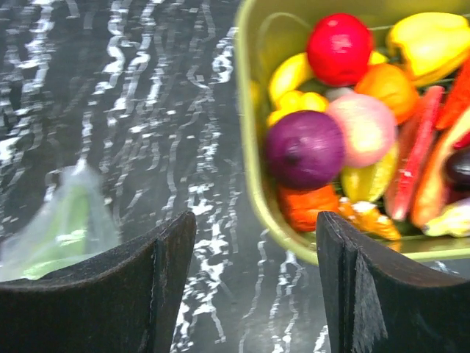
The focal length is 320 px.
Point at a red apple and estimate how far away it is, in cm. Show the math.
Position in the image: (339, 47)
Edges: (308, 41), (369, 58)
Apparent size = √((369 − 308)² + (58 − 41)²) = 63 px
Actual size ≈ 6.5 cm
Distance from the camera = focal length × actual size / apparent size = 320 × 6.5 / 63 = 33.0 cm
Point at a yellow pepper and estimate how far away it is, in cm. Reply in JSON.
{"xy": [432, 38], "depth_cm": 34.5}
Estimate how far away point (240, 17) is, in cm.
28.2
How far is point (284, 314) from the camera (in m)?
0.398
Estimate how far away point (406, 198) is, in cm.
32.7
